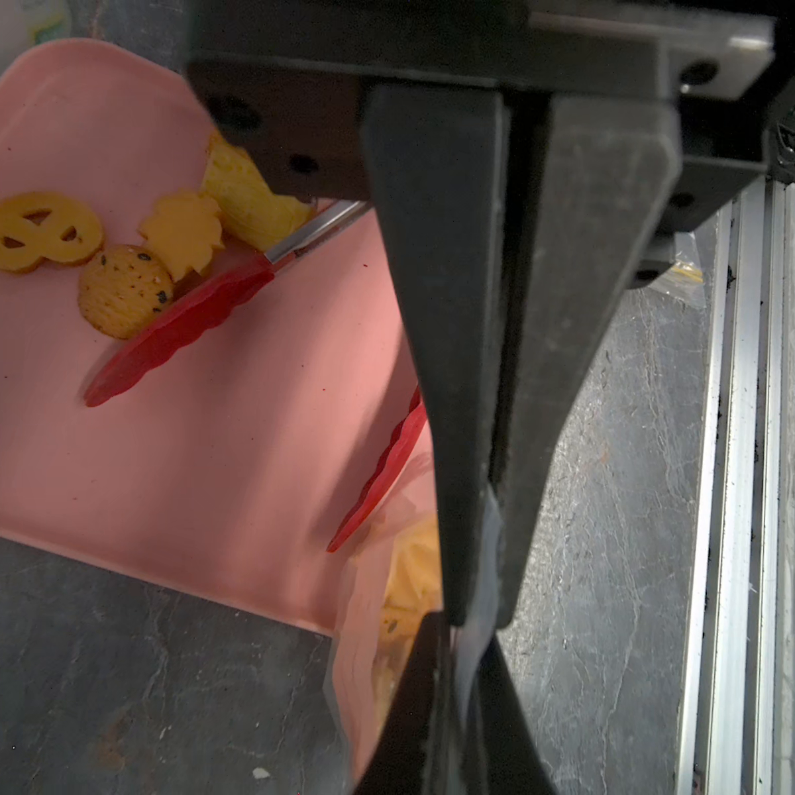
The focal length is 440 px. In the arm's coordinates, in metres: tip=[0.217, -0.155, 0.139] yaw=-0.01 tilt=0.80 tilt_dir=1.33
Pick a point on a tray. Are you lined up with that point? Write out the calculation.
Tray: at (18, 426)
Spot straight below the gripper: (391, 580)
Offset right in the picture ≈ -0.164 m
Offset up in the picture ≈ 0.061 m
Picture right, in the arm's axes = (cos(yaw), sin(yaw)) = (cos(-0.01), sin(-0.01)) = (1.000, -0.010)
Picture up, in the arm's axes = (-sin(yaw), cos(yaw)) = (0.010, 1.000)
Move = offset right · picture right + offset up · picture up = -0.164 · (1.000, -0.010) + 0.061 · (0.010, 1.000) = (-0.163, 0.063) m
Goal = tip + move = (0.217, -0.155) + (-0.163, 0.063) = (0.054, -0.092) m
Length of the move = √((-0.163)² + 0.063²) = 0.175 m
Lined up (within 0.02 m)? 0.175 ≥ 0.02, so no
